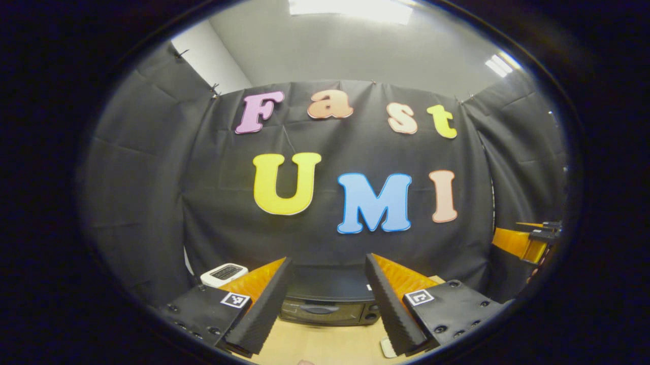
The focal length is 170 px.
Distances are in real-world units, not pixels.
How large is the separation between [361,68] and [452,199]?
191.2 cm

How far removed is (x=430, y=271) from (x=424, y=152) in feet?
2.072

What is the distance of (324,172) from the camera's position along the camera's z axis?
0.632 meters

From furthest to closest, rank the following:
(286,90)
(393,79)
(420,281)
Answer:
(393,79), (286,90), (420,281)

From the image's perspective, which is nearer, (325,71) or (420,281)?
(420,281)

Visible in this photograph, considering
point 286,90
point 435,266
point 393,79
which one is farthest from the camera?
point 393,79

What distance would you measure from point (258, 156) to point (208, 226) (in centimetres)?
44.5

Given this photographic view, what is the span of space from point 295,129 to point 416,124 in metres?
0.551

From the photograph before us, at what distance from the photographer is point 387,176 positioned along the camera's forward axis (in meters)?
0.609

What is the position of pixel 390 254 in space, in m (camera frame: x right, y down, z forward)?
(0.262, 0.311, 0.555)

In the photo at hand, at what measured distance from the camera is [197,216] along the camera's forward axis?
24.00 inches

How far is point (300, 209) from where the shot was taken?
1.959 ft

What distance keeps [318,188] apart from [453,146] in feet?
2.184

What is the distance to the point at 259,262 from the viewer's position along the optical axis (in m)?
0.582

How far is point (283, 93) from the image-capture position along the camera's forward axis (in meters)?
0.722

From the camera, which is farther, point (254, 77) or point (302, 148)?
point (254, 77)

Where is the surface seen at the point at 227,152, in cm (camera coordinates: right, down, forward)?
(-46.3, -17.9, 66.7)

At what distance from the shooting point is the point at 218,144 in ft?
2.205

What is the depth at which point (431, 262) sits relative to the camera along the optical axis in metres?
0.539

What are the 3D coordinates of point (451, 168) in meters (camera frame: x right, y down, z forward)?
(0.572, -0.087, 0.562)

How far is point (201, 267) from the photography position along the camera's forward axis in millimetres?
509

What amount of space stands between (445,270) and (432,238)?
285mm

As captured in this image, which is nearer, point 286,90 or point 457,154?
point 457,154
